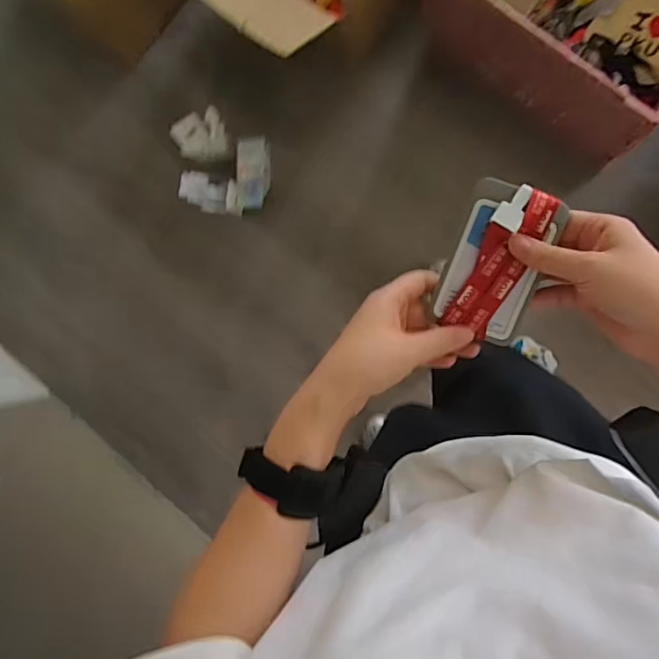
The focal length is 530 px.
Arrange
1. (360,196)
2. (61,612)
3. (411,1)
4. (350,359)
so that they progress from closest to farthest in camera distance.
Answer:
(350,359)
(411,1)
(360,196)
(61,612)

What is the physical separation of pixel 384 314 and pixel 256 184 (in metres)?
1.044

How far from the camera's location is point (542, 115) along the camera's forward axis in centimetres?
121.5

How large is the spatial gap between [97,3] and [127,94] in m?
0.212

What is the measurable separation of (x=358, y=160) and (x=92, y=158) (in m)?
0.724

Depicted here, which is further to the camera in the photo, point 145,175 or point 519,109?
point 145,175

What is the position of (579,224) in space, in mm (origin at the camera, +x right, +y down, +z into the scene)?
(175, -73, 374)

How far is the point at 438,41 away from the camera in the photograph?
1.241 m

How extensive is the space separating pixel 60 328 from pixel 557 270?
139.6 centimetres

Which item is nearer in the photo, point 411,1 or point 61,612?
point 411,1

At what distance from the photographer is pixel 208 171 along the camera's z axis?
1325mm

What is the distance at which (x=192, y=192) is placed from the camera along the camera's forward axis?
1.286 meters

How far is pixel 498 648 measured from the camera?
0.223 meters

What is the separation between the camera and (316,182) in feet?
4.495

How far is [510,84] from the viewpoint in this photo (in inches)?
48.39

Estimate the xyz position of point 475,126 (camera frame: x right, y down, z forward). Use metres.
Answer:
(0.357, -0.494, 1.302)

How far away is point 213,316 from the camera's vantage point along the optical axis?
1.420 metres

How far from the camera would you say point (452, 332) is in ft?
1.276

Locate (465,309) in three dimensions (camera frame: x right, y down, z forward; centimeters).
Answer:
(10.2, -1.5, 40.0)

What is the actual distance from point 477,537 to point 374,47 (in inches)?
48.07

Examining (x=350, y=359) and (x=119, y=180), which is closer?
(x=350, y=359)

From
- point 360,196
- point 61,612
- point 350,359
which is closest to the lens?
point 350,359

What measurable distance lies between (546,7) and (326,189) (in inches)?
26.37
